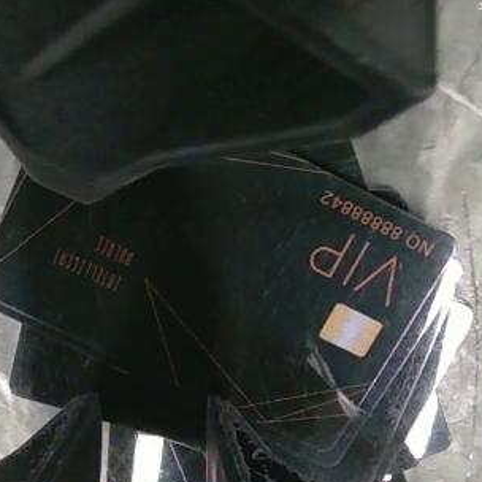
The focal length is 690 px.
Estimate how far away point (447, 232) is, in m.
0.146
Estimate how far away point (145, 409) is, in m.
0.153
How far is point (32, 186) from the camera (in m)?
0.137
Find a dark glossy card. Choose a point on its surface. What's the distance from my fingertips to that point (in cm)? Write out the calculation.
Where the fingertips would meet: at (152, 411), depth ≈ 14.9 cm
Dark glossy card: at (170, 278), depth ≈ 14.2 cm
Ahead = object depth − fingertip depth = 14.2 − 14.9 = -0.7 cm
Right of the fingertips ≈ 0.4 cm
Down from the fingertips ≈ -2.8 cm
Distance = √(ahead² + right² + down²) = √((-0.7)² + 0.4² + (-2.8)²) = 2.9 cm
